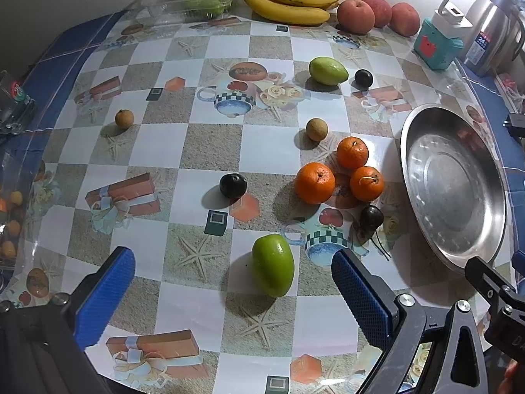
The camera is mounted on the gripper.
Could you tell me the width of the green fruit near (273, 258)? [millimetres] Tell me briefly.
The width of the green fruit near (273, 258) is 35 mm.

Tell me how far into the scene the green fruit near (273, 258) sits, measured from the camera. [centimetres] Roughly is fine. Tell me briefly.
Relative to the camera, the green fruit near (273, 258) sits at a depth of 19 cm.

